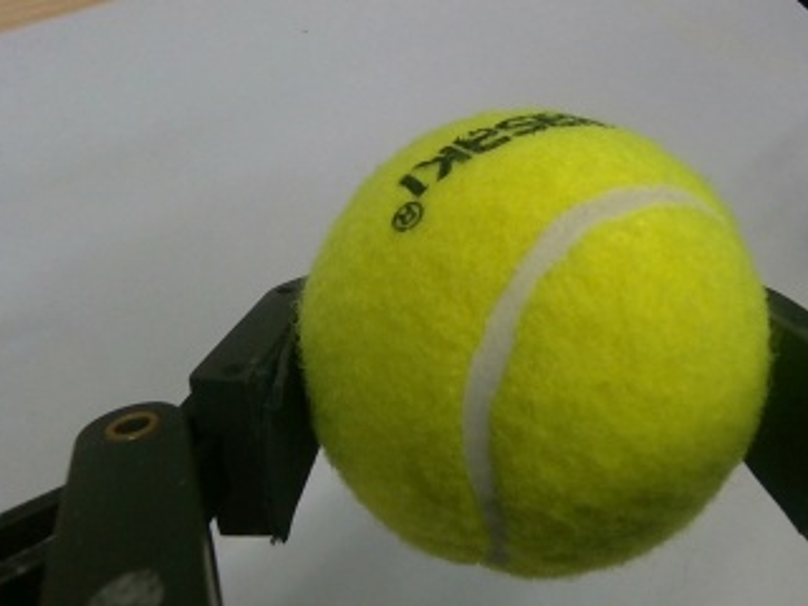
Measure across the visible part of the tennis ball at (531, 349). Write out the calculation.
Actual span ≈ 5.9 cm
Opposite edges: (483, 564), (584, 119)
Apparent span = √((584 − 483)² + (564 − 119)²) = 456 px
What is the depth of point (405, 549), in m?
0.19
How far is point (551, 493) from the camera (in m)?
0.06
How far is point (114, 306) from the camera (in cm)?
19.5
